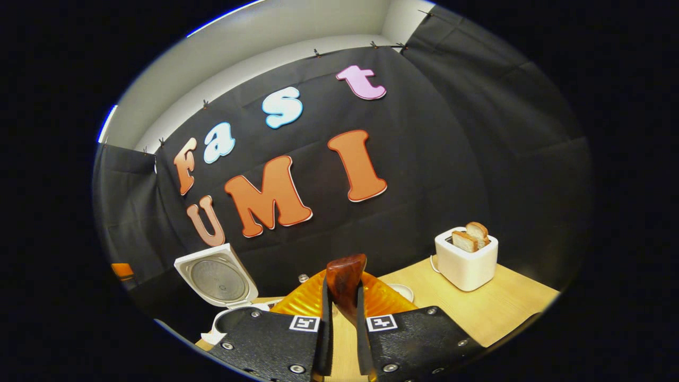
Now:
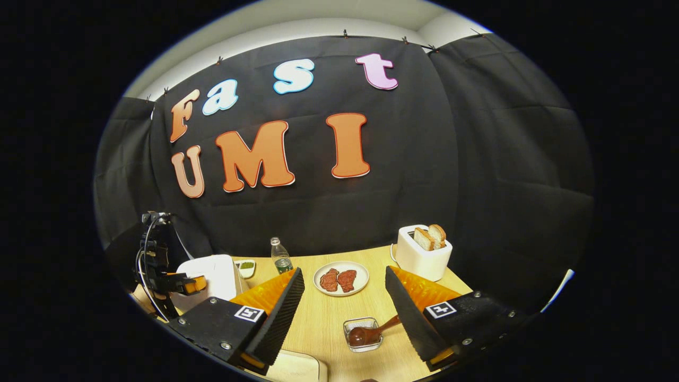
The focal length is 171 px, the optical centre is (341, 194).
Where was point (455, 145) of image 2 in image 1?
[462, 136]
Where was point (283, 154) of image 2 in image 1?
[294, 190]
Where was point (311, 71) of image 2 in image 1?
[297, 98]
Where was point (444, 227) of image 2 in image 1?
[482, 222]
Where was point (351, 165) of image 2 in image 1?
[366, 185]
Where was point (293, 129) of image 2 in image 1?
[297, 162]
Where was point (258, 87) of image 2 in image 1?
[251, 126]
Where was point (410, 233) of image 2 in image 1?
[448, 239]
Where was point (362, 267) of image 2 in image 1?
[404, 287]
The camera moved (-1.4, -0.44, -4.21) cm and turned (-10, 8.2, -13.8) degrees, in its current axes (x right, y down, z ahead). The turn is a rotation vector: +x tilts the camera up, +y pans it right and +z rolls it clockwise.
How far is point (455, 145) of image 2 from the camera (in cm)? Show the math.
In image 1: (462, 136)
Lens distortion: too large to triangulate
Depth by eye ≈ 68.1 cm
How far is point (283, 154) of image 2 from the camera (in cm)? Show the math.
In image 1: (294, 190)
Lens distortion: too large to triangulate
Depth by eye ≈ 63.1 cm
